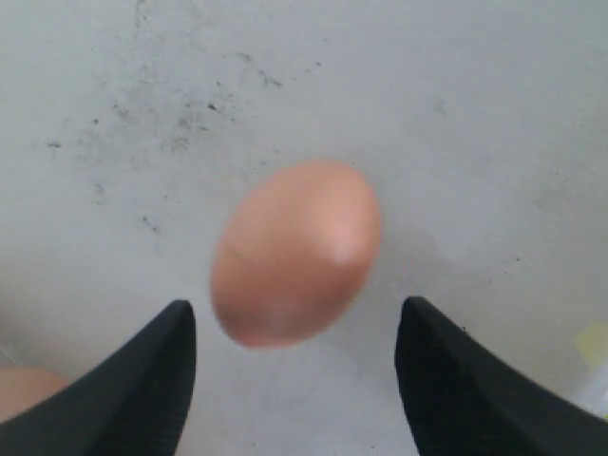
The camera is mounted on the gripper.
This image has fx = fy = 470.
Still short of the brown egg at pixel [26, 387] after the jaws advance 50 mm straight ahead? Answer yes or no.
No
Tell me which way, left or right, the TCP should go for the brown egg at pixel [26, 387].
left
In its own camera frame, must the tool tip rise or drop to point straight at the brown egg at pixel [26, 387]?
down
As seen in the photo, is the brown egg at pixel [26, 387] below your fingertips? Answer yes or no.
Yes
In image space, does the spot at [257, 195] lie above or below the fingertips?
Above
